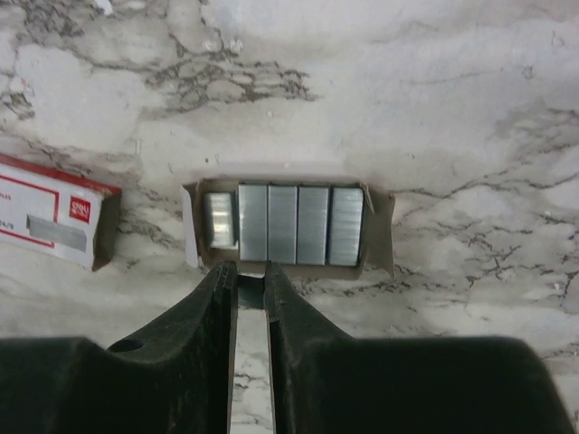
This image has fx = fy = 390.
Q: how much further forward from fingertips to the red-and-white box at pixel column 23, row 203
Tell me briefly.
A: Estimated 1.2in.
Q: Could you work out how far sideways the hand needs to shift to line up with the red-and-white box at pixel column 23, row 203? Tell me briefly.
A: Best guess: 3.9in left.
